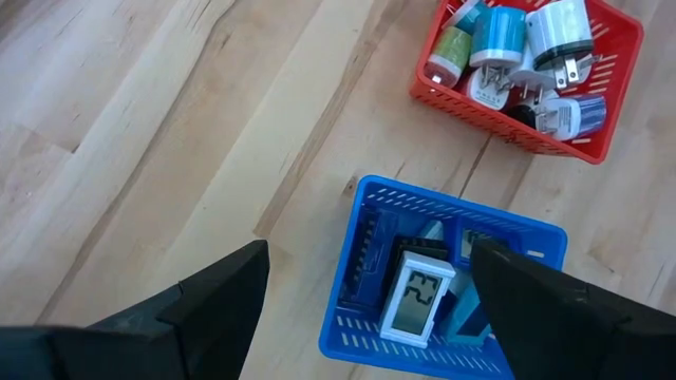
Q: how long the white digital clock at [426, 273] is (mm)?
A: 64mm.
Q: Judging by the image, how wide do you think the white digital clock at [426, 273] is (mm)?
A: 34mm.
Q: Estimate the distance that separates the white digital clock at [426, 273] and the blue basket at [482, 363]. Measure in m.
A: 0.078m.
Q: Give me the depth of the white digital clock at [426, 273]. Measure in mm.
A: 232mm.
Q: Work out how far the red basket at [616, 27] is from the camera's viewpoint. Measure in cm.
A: 25.6cm.
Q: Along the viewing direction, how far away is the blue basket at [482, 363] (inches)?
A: 9.4in.
